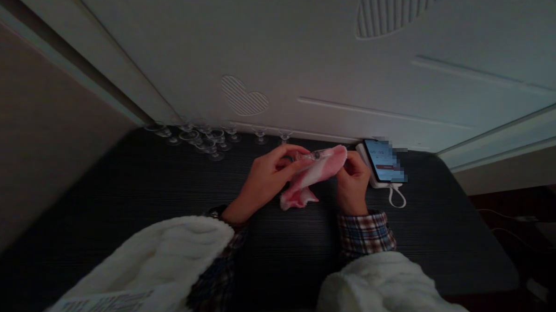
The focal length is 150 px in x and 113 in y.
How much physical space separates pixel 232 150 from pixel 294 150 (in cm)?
18.0

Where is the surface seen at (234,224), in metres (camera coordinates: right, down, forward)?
(-0.052, 0.112, 0.190)

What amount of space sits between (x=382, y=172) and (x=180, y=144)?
43.8 centimetres

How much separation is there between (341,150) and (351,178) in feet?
0.187

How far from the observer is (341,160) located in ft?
0.642

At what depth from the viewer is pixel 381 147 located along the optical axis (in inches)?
12.53

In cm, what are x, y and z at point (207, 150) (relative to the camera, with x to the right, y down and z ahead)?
(-12.8, -1.4, 30.5)

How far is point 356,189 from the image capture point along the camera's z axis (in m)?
0.200

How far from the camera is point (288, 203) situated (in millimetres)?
235

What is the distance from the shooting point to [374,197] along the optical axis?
0.290 m

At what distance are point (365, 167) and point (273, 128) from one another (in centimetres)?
20.7

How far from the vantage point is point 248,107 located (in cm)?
30.3

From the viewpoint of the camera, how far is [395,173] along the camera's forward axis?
0.275 metres

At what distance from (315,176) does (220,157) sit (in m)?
0.213

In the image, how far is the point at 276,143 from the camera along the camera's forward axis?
364mm

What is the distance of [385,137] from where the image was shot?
322 millimetres

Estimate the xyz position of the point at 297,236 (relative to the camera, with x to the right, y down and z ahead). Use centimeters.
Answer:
(3.7, 20.6, 27.4)
